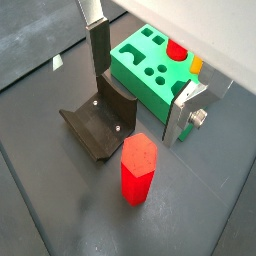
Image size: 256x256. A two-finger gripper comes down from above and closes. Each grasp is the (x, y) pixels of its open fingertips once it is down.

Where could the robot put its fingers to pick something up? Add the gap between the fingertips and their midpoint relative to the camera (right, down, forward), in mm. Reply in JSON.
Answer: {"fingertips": [[115, 160], [160, 173]], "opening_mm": 68, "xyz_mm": [18, 43, 230]}

